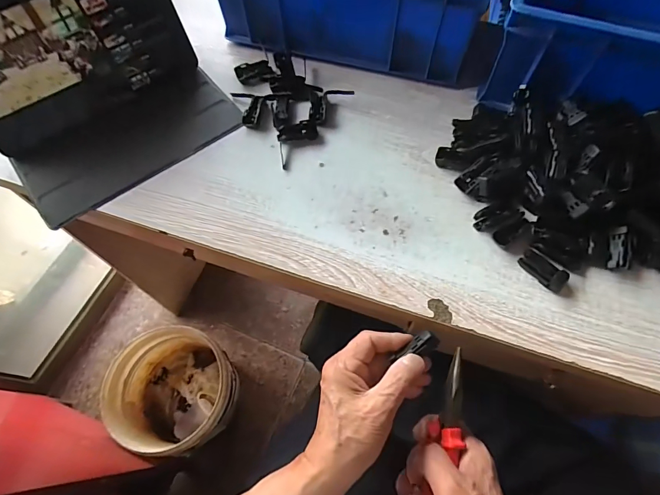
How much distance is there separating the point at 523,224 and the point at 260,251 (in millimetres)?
276

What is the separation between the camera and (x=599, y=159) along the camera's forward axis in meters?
0.37

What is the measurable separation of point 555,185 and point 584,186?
2.5 cm

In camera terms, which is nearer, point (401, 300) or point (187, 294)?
point (401, 300)

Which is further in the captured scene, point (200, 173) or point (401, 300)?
point (200, 173)

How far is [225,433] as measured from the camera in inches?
39.67

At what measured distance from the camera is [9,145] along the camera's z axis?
0.43 metres

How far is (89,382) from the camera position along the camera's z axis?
106.3 centimetres

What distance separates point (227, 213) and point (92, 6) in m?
0.27

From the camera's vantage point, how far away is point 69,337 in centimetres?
105.1

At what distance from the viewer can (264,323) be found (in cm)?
112.0

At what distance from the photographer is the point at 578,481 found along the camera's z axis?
44.9cm

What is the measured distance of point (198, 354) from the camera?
104.7cm

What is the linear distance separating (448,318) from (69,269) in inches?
45.92

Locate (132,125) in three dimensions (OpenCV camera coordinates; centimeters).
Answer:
(-25.3, -15.6, 48.7)

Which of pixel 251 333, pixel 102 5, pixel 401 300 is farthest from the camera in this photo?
pixel 251 333

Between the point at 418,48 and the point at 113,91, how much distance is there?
37.3 cm

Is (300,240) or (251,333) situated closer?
(300,240)

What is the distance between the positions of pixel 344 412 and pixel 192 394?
79.0 cm

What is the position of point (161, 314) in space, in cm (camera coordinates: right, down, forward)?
(-51.5, 20.7, 116.5)

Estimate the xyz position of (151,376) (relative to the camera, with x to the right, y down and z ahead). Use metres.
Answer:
(-0.466, 0.337, 0.990)

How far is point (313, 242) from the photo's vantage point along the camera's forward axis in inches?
15.79

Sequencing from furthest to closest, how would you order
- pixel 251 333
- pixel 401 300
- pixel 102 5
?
pixel 251 333
pixel 102 5
pixel 401 300
